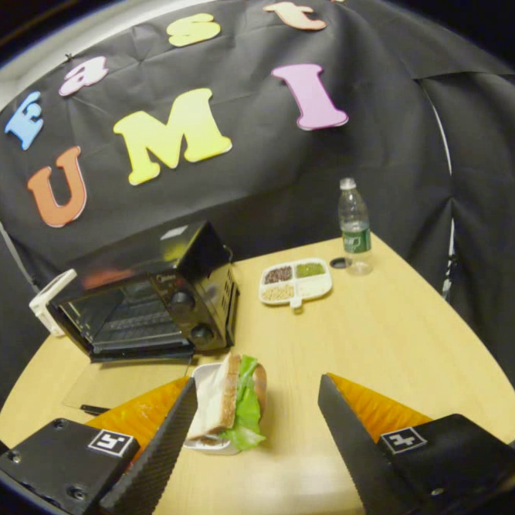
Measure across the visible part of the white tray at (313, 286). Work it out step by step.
True size ≈ 16.1 cm
Opposite edges: (259, 290), (331, 277)
Apparent size = sqrt((331 - 259)^2 + (290 - 277)^2) = 73 px
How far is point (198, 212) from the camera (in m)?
0.720
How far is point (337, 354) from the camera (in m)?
0.351
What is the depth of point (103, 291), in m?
0.372
